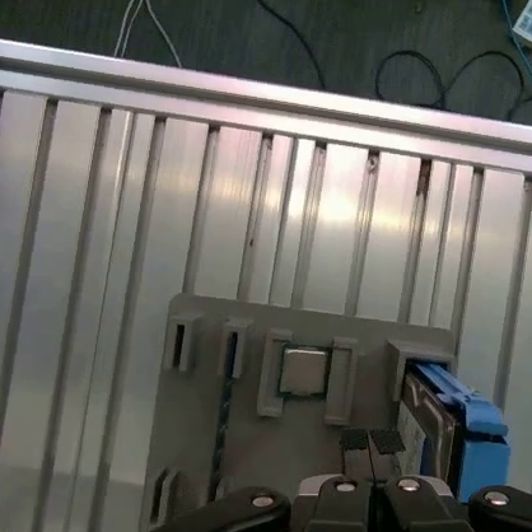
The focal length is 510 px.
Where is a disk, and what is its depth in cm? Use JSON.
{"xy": [452, 424], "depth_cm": 22.0}
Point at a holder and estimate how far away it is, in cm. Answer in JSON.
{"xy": [315, 335], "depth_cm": 36.0}
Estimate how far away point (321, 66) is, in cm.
121.8
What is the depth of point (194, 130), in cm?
37.2
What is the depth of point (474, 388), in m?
0.375
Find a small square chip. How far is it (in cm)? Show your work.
Location: (303, 371)
Endpoints: (301, 396), (305, 349)
Apparent size = sqrt((305 - 301)^2 + (396 - 349)^2) = 47 px
Real size: about 3.3 cm
Distance = focal length * real size / apparent size = 510 * 3.3 / 47 = 35.8 cm
